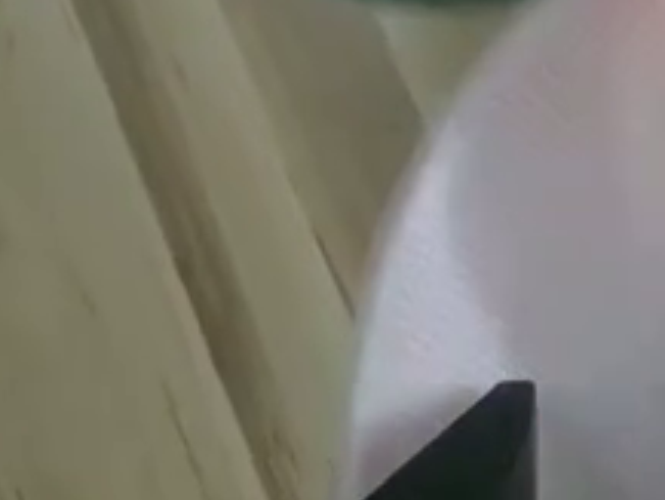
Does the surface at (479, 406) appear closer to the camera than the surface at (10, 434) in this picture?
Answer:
Yes
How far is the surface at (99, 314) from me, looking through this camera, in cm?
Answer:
34.0 centimetres
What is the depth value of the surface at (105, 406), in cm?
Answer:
33.6 centimetres
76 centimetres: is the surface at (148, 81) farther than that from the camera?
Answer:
No
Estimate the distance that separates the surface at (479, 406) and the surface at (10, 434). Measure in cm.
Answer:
27.8 centimetres
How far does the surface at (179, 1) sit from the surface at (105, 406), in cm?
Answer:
13.2 centimetres
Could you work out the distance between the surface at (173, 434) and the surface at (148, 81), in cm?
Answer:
11.3 centimetres
